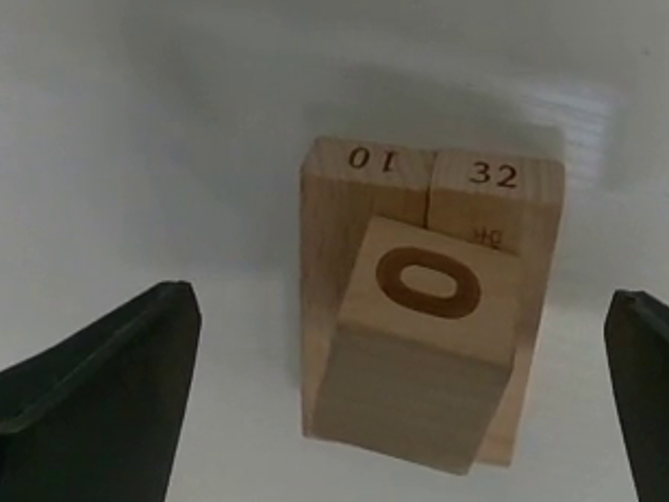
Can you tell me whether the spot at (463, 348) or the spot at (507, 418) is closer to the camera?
The spot at (463, 348).
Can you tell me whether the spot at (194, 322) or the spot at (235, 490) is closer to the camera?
The spot at (194, 322).
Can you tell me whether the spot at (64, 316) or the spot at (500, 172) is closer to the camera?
The spot at (500, 172).
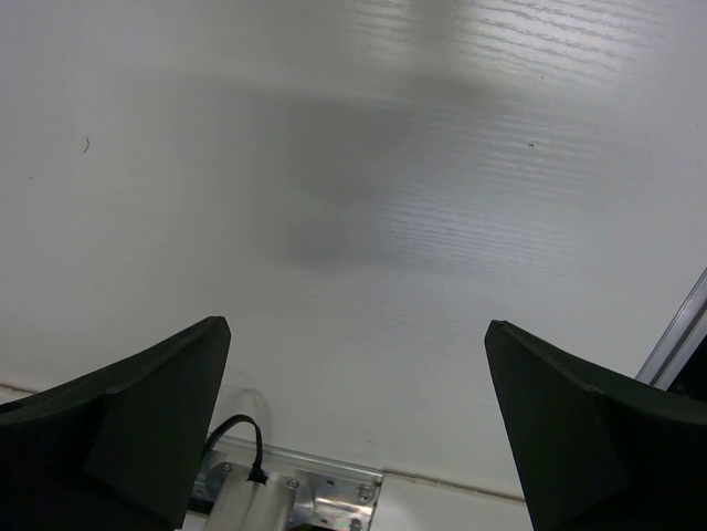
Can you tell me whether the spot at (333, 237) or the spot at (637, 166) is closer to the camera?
The spot at (637, 166).
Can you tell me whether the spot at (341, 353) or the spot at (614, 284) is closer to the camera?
The spot at (614, 284).
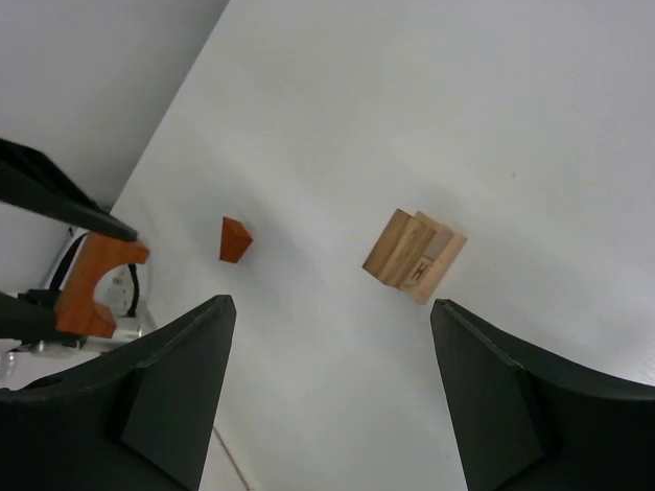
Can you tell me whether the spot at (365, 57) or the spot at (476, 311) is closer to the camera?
The spot at (476, 311).
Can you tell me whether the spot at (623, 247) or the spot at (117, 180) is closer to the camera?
The spot at (623, 247).
